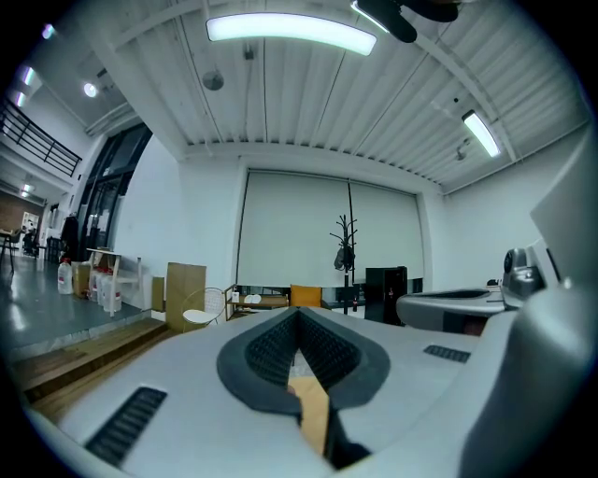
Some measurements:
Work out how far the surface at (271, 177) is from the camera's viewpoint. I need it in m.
2.268
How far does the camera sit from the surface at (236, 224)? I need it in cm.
192.0
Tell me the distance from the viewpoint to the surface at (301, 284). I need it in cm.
200.1
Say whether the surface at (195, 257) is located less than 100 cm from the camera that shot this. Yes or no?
No.
